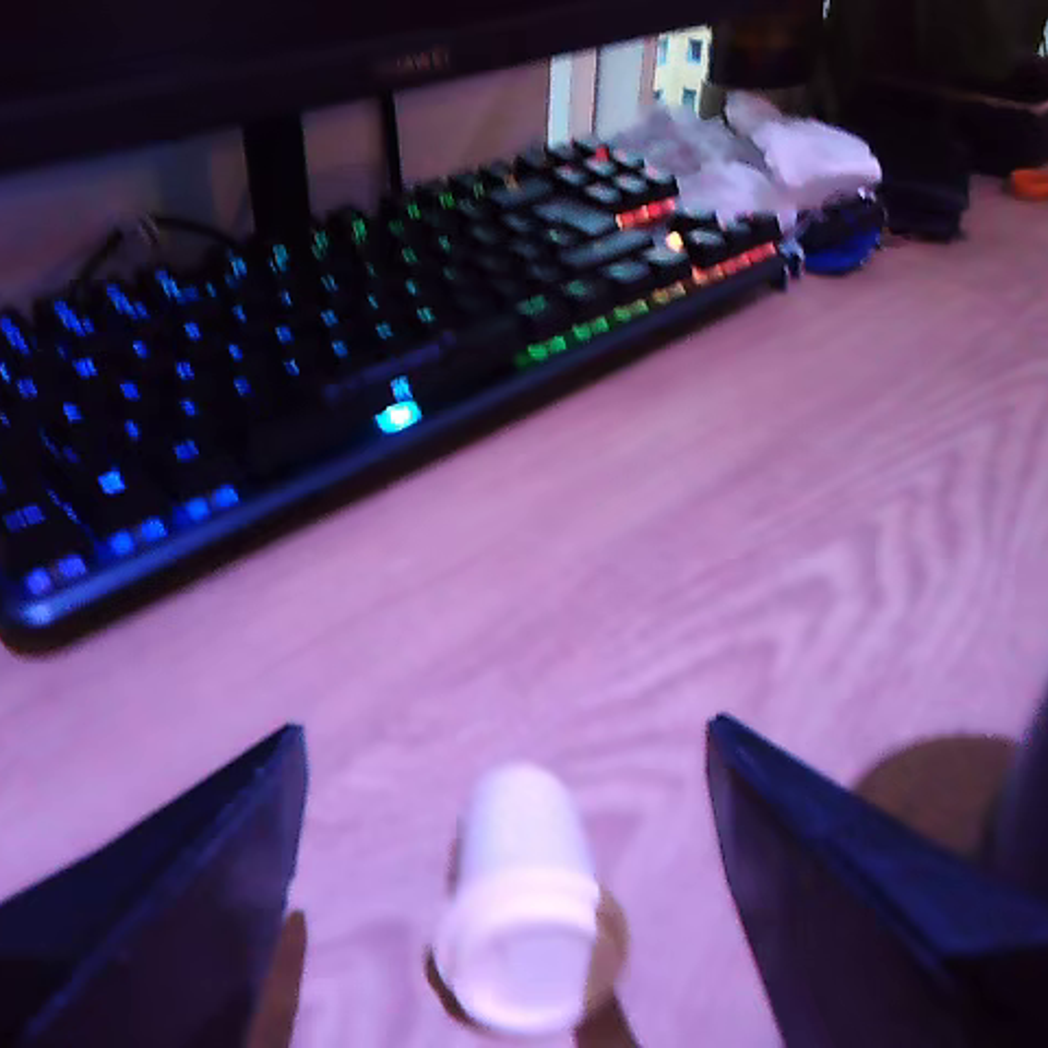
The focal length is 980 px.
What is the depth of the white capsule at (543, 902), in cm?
18.2
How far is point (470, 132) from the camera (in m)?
0.55
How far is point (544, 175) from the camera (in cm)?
45.9
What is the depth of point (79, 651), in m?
0.28
